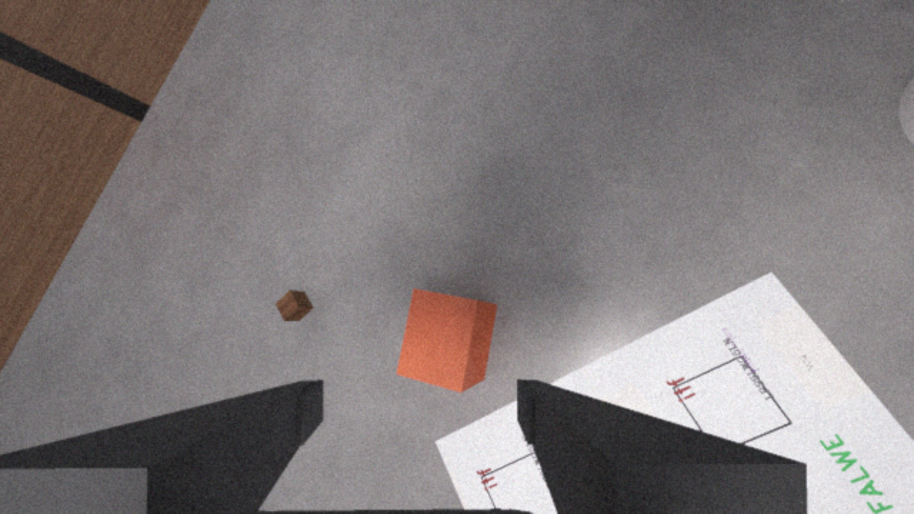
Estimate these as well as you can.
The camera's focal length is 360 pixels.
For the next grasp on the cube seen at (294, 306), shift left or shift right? left
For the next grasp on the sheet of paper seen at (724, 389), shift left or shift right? right
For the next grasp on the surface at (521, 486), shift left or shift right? right
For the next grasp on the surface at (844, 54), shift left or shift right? right
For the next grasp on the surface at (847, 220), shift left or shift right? right
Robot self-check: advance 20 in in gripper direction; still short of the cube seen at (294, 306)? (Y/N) N
